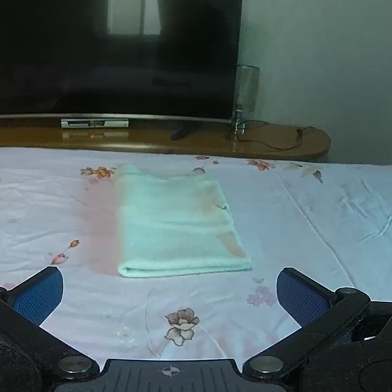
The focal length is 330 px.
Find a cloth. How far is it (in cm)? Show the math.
Position in the image: (175, 221)
Opposite edges: (118, 222), (232, 218)
Apparent span = √((232 - 118)² + (222 - 218)²) = 114 px
True span ≈ 17.6 cm
Distance = focal length · true span / apparent span = 330 · 17.6 / 114 = 50.9 cm
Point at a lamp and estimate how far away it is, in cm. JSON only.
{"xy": [247, 89], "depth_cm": 132.3}
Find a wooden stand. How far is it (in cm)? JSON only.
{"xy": [294, 146], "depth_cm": 122.9}
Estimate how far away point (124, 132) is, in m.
1.24
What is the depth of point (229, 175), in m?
0.73
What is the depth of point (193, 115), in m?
1.23
